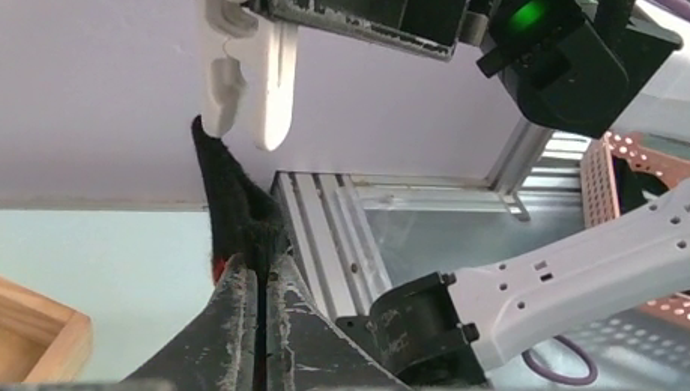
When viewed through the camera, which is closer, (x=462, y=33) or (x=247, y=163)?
(x=462, y=33)

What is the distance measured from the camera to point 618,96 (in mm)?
312

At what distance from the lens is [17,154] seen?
64.9 centimetres

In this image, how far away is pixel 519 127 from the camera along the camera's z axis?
810 mm

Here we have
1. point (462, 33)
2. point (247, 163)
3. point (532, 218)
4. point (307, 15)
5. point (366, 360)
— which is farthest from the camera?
point (532, 218)

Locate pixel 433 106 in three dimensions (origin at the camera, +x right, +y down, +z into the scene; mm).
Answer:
(99, -103, 761)

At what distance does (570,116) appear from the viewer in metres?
0.314

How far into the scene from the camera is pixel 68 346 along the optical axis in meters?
0.476

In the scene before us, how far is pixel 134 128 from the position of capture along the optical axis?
2.194ft

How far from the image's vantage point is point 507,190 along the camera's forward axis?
85.9 cm

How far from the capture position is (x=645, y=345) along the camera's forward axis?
0.724 metres

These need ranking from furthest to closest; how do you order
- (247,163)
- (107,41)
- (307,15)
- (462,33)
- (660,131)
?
(247,163) > (107,41) > (660,131) > (462,33) > (307,15)

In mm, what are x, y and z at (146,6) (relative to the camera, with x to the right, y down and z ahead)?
(-185, -176, 582)

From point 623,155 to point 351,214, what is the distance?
1.345ft

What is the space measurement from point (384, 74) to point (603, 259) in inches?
13.23

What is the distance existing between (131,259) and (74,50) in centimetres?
20.9

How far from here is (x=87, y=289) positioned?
0.577 meters

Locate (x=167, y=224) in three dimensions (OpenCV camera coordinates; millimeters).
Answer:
(-188, 31, 663)

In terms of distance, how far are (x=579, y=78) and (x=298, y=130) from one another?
465 millimetres

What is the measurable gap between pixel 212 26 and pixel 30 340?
0.479 meters

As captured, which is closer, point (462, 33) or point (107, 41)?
point (462, 33)

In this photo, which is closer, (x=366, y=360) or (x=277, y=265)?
(x=366, y=360)

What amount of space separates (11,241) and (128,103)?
7.08 inches
